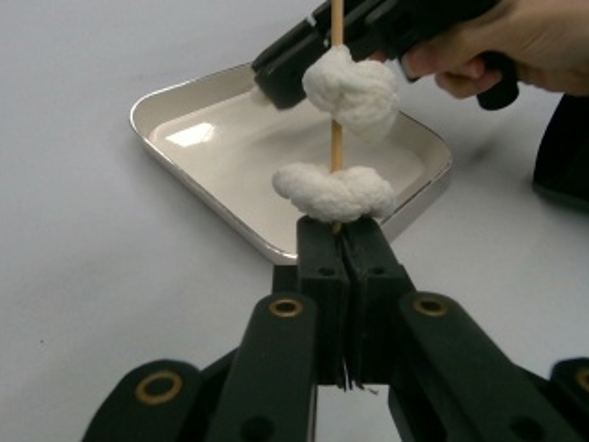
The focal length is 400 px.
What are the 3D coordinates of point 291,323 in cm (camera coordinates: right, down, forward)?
(0.0, 1.7, 6.7)

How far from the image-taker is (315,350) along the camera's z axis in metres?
0.064

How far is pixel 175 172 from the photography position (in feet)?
0.648

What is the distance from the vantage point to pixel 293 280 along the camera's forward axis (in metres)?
0.091

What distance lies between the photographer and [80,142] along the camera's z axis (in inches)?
8.72

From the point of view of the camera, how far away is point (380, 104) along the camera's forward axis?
92 mm

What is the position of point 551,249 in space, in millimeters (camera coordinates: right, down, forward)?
(147, 16, 228)

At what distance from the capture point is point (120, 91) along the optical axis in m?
0.262

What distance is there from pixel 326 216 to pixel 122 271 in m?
0.111

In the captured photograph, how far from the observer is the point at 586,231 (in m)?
0.245

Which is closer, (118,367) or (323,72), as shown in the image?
(323,72)

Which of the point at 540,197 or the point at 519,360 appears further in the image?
the point at 540,197

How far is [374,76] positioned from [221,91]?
0.640ft

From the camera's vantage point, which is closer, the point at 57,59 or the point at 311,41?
the point at 311,41

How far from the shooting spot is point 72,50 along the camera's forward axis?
11.24 inches

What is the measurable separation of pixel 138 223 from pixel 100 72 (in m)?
0.144

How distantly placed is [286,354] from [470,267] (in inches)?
6.89
